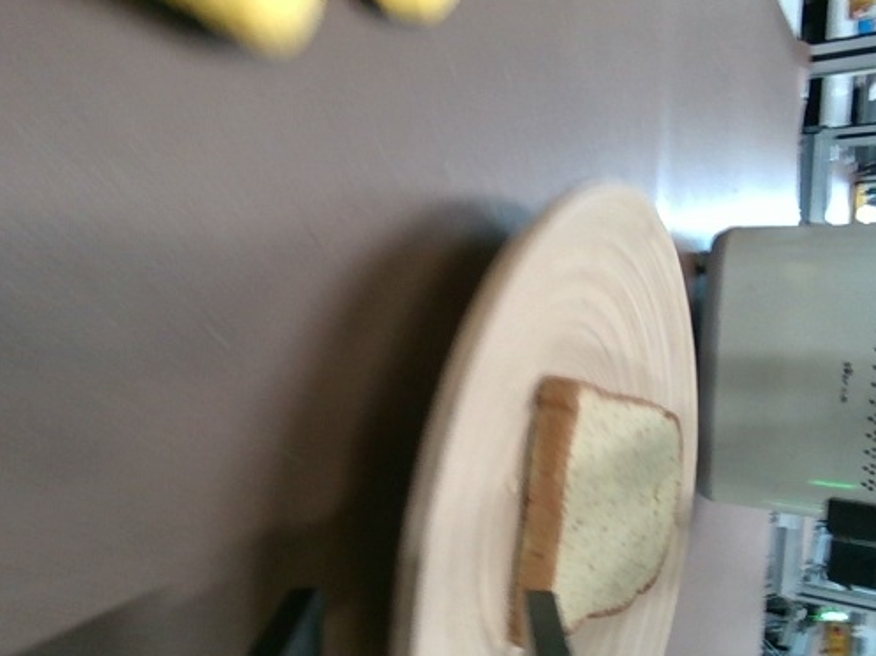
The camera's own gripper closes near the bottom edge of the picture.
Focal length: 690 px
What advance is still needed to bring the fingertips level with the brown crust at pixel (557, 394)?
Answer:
9.5 cm.
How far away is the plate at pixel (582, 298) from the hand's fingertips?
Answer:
16.2 cm.
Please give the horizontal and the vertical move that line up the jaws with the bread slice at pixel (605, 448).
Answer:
Right by 6.8 cm, up by 2.9 cm.
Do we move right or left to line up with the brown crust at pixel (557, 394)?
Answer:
Right.
